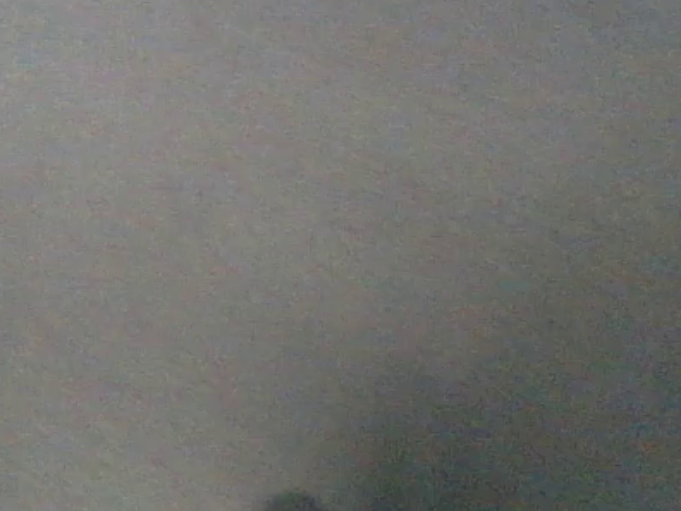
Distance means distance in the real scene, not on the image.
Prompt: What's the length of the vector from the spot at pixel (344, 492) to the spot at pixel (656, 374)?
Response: about 5.3cm

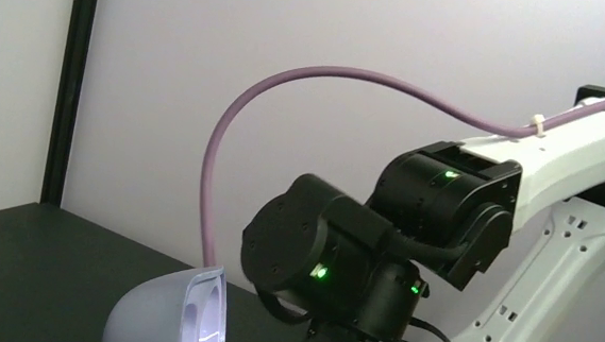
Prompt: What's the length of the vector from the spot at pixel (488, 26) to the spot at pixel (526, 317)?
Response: about 41.8cm

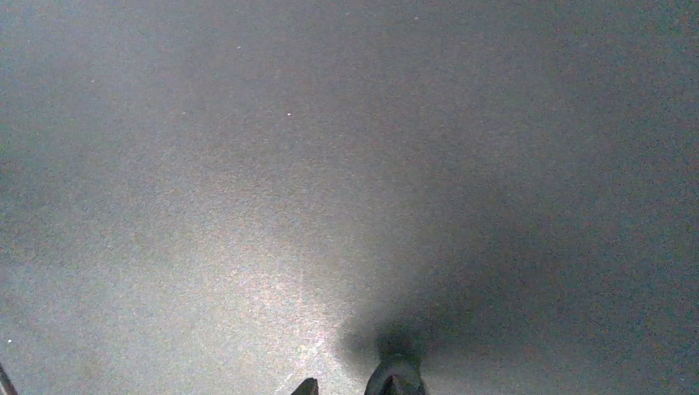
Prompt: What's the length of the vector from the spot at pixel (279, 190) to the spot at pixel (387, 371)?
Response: about 7.2cm

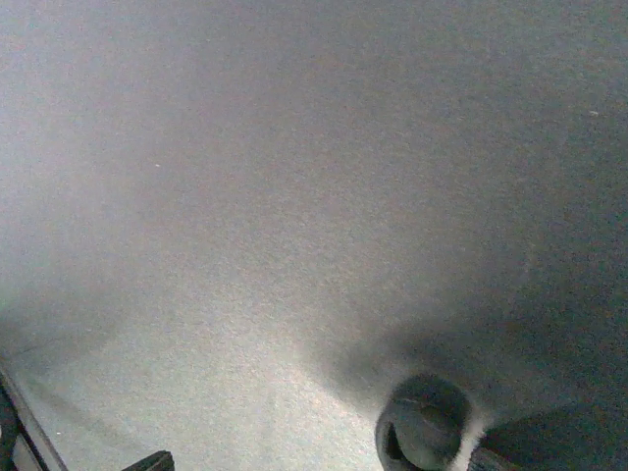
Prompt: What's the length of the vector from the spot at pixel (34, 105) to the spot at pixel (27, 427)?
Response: about 18.9cm

